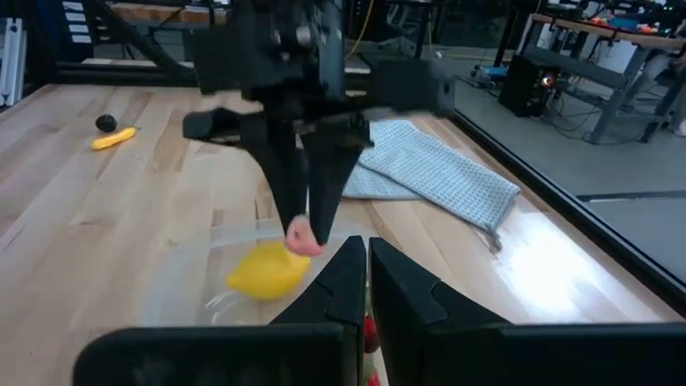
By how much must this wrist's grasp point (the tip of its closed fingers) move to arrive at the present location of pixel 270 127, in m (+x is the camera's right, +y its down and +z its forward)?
(-0.053, -0.058, 0.103)

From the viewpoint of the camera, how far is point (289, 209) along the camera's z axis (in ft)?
0.744

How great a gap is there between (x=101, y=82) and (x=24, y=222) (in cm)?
43.7

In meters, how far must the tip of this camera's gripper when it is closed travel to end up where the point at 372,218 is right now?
0.278

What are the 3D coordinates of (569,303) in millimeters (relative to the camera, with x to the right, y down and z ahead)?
(206, 101, 309)

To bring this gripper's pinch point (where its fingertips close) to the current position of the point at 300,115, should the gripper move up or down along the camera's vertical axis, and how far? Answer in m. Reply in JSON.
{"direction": "up", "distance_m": 0.064}

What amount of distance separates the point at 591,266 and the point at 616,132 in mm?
3891

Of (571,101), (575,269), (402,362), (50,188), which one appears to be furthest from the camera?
(571,101)

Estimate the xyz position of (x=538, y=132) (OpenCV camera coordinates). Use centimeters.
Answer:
(180.9, -53.8, 315.3)

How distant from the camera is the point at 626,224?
205.5 cm

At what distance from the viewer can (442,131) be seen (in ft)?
2.017

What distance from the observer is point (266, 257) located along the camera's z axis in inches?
9.74

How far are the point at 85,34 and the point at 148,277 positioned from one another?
169.9cm

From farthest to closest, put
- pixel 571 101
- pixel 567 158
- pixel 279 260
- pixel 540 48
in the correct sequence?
pixel 571 101
pixel 540 48
pixel 567 158
pixel 279 260

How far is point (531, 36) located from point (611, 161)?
5.240 feet

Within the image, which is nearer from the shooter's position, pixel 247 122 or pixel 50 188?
pixel 247 122

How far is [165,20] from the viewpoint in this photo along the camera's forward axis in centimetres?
155.4

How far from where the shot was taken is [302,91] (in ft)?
0.668

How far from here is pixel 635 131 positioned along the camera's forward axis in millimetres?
3401

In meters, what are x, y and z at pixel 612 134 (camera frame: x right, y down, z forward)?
(2.585, -0.540, 3.266)

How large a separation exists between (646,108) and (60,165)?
4420mm

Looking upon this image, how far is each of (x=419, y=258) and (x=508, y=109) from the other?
12.298ft

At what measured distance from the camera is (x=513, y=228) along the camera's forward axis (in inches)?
15.45

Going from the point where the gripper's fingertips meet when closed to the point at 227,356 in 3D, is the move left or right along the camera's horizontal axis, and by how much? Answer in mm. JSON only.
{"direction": "left", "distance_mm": 22}

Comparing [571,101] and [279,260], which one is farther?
[571,101]

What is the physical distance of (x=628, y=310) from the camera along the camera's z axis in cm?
30.9

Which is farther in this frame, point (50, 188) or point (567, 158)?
point (567, 158)
